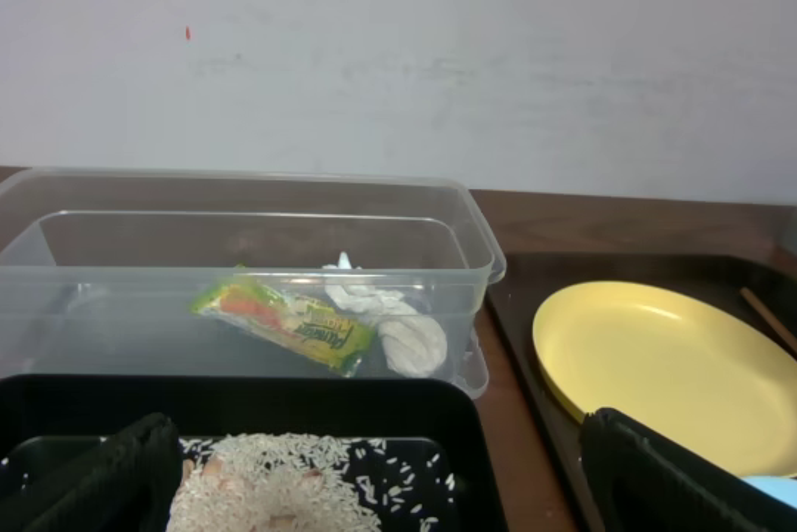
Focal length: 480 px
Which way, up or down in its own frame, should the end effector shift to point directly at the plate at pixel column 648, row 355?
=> down
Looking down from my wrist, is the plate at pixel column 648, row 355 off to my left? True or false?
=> false
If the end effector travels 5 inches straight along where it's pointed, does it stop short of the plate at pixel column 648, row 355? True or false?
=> true
